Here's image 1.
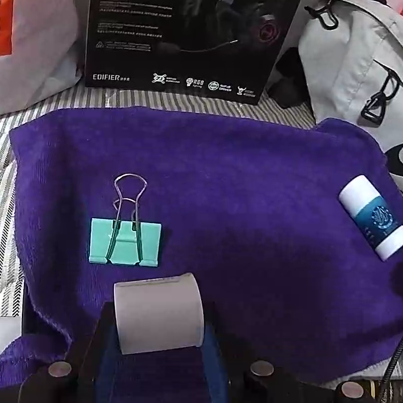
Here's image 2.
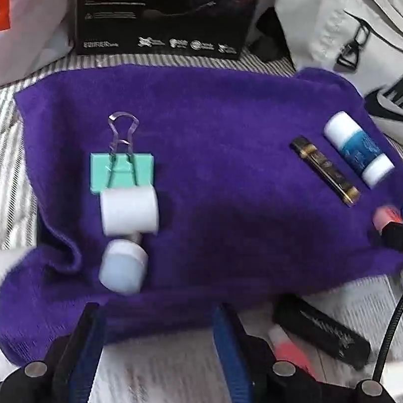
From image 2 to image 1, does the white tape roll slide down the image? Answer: yes
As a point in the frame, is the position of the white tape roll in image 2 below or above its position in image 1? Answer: above
